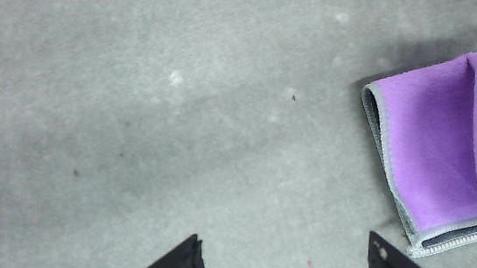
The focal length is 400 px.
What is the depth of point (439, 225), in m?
0.270
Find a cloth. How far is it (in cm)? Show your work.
Pixel: (452, 121)
Edge pixels: (457, 58), (461, 244)
Span in pixels = sqrt((461 - 457)**2 + (244 - 58)**2) = 186 px
Physical span ~ 13.3 cm
Depth = focal length * physical span / span in pixels = 400 * 13.3 / 186 = 28.6 cm
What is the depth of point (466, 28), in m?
0.309
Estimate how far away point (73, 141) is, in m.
0.254
